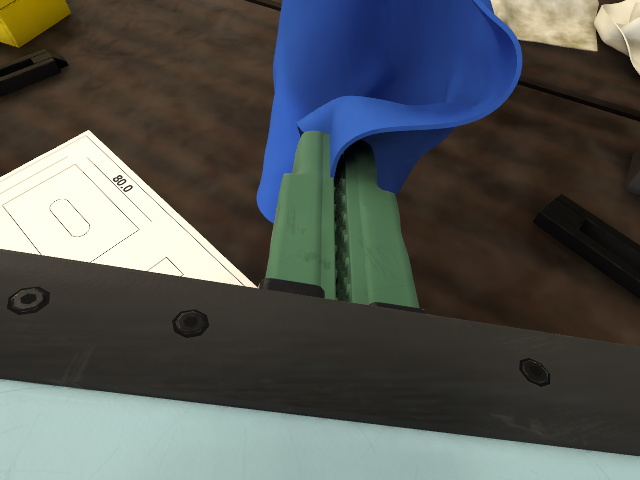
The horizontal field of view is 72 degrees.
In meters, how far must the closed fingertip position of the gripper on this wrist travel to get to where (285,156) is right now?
0.097

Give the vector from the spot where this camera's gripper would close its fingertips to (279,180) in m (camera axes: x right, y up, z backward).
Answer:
(-0.027, 0.008, -0.104)

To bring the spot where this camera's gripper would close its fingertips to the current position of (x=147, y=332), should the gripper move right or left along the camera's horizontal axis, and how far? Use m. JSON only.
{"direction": "left", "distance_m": 0.026}

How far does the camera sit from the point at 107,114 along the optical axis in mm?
471

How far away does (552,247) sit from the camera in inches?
14.48

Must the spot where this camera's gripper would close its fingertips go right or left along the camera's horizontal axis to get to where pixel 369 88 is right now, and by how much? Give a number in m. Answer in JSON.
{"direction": "right", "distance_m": 0.020}

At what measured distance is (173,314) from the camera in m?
0.060

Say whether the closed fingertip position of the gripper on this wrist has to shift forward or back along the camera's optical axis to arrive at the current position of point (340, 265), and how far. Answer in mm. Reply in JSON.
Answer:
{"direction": "back", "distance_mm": 44}

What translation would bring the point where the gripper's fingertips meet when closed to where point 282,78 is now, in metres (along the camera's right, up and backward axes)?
(-0.022, 0.053, -0.068)

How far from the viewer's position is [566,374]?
0.218 feet

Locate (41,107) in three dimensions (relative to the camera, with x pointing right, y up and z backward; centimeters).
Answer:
(-30.2, 14.4, -47.8)

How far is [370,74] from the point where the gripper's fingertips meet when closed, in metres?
0.085

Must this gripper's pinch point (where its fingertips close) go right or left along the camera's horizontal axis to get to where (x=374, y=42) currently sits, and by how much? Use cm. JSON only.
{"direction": "right", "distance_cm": 2.1}

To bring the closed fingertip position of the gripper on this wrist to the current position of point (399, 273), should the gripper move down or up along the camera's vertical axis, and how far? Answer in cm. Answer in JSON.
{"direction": "down", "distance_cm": 3.4}

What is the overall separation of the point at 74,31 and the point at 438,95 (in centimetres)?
55.2

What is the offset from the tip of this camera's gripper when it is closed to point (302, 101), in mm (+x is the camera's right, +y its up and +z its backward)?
(-13, 42, -70)

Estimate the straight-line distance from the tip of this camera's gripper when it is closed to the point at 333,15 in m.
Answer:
0.082

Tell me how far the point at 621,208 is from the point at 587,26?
30.0 centimetres

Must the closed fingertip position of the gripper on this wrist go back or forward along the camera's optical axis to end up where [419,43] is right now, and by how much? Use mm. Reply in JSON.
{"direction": "forward", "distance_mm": 52}

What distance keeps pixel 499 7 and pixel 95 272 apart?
0.620 metres
